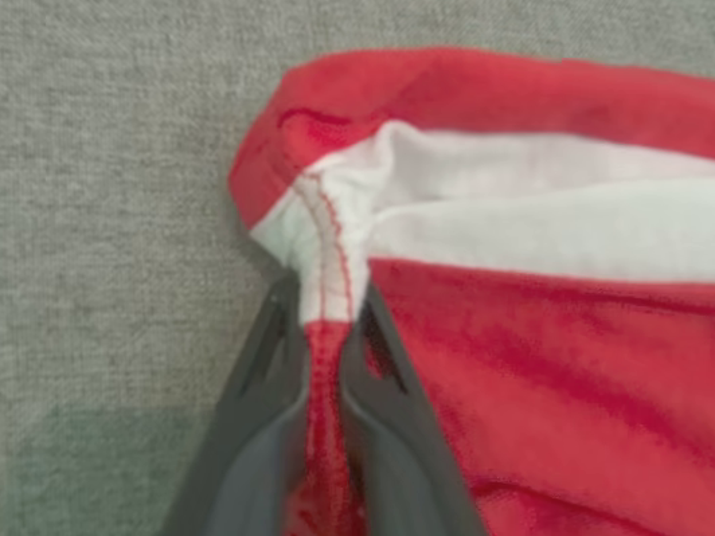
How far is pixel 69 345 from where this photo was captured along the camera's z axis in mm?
96

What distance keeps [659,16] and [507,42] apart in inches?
1.91

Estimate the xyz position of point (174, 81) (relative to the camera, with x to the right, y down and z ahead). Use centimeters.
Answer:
(-3.2, -3.3, 11.1)

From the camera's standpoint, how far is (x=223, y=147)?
11.2 centimetres

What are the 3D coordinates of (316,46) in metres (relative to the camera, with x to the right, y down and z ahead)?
(-0.008, -0.042, 0.124)

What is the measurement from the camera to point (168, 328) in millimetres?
102

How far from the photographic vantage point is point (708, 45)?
169 millimetres

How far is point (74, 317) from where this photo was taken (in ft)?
0.318

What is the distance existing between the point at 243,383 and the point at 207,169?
0.148ft

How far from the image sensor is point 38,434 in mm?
92

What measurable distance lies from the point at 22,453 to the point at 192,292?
0.034 meters

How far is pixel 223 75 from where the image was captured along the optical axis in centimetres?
11.5

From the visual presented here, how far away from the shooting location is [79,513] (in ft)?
0.301

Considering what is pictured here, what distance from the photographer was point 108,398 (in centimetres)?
9.6

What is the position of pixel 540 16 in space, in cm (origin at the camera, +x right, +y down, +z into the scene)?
(4.1, -5.6, 14.8)
